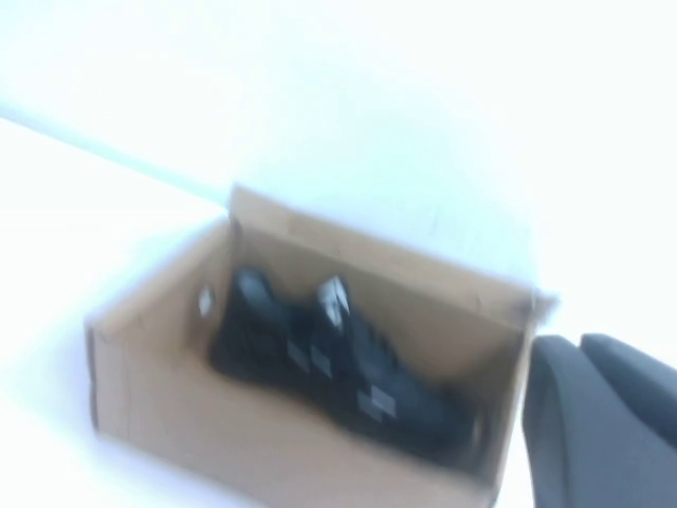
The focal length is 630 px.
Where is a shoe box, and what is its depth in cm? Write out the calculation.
Pixel: (181, 414)
Opposite edges: (119, 300), (509, 435)
Span in the image = √((509 − 119)² + (435 − 300)²) = 413 px
Actual span ≈ 31.7 cm
Depth = focal length × actual span ÷ span in the image = 630 × 31.7 ÷ 413 = 48.4 cm
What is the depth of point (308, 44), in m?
0.713
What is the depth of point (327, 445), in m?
0.445
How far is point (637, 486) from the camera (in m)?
0.061
